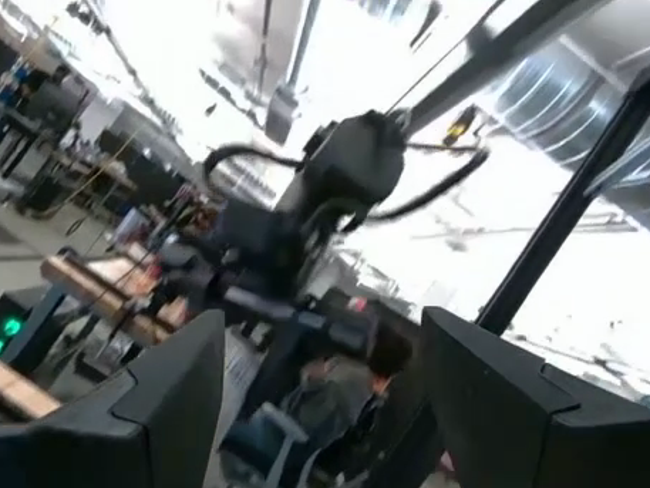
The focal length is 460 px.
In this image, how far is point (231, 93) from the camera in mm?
5093

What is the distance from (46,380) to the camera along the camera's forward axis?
2.229 m

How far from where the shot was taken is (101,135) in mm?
5037

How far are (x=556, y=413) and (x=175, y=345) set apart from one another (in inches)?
2.38

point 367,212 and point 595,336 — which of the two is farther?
point 595,336

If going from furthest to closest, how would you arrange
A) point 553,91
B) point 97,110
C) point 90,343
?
point 97,110 → point 90,343 → point 553,91

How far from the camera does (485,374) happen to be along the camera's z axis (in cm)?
7.9

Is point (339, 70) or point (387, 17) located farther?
point (339, 70)

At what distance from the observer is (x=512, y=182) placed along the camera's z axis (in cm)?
365.8

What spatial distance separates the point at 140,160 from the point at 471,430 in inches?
218.92

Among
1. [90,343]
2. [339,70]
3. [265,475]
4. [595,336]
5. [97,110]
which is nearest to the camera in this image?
[265,475]

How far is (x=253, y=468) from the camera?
1.885 meters

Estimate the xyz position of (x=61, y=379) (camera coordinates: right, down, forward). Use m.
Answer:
(-1.463, 0.752, 2.406)

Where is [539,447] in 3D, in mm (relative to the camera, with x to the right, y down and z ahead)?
(30, 28, 66)

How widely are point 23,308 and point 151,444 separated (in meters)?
2.246

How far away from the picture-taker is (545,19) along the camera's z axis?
4.310ft

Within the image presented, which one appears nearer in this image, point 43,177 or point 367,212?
point 367,212

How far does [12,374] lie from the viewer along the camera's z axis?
0.750m

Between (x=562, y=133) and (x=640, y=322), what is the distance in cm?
235.1

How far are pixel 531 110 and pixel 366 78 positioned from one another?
1.525m

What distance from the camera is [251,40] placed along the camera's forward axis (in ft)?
13.663

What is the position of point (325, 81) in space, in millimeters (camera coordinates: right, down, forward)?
(-9, -1336, 3838)

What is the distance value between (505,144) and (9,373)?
3.202m
